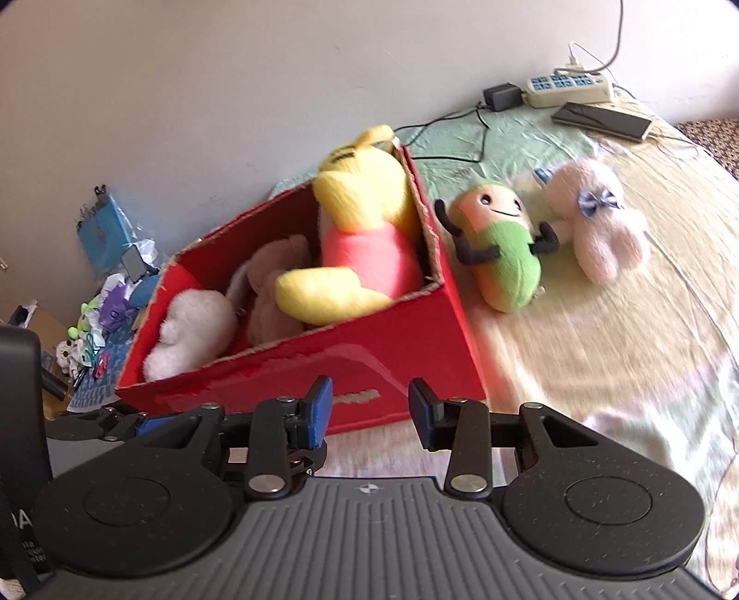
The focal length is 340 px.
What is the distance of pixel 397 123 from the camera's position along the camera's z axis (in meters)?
0.641

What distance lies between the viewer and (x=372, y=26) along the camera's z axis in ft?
1.621

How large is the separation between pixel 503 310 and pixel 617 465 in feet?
0.772

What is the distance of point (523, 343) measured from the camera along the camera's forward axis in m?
0.264

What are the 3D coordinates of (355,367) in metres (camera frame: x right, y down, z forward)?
(-0.010, 0.040, 0.203)

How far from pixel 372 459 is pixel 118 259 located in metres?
0.913

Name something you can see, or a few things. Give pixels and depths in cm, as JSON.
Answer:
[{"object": "pale pink plush", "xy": [600, 231], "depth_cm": 24.7}, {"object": "green plush", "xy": [503, 258], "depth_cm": 25.9}, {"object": "bed", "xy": [624, 369], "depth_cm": 20.6}]

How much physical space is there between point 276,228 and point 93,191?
0.819 meters

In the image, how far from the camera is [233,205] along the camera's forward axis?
784 mm

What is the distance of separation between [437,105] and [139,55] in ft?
2.202

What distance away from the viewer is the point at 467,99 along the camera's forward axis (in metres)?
0.593

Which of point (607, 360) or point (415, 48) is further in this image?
point (415, 48)

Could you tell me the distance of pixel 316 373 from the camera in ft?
0.672

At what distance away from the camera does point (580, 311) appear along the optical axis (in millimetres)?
255

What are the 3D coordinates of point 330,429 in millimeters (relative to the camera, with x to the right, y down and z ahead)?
(-34, 108, 272)

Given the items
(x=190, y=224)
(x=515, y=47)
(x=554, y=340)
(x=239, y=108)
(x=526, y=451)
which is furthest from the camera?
(x=190, y=224)

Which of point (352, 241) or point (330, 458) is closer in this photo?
point (352, 241)

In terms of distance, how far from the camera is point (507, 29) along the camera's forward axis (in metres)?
0.473
